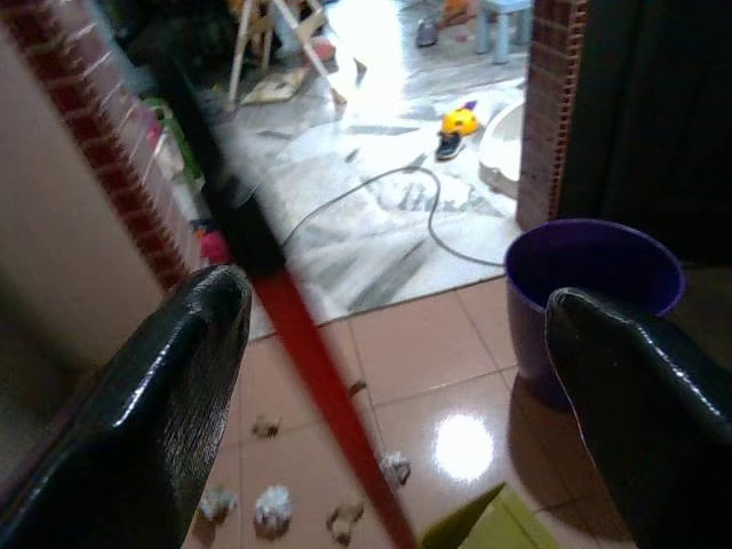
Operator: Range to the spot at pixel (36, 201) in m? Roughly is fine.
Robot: 0.84 m
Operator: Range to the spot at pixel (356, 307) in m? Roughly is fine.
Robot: 1.16 m
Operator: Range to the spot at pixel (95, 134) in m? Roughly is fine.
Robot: 0.80 m
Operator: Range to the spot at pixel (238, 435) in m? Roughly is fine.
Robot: 0.95 m
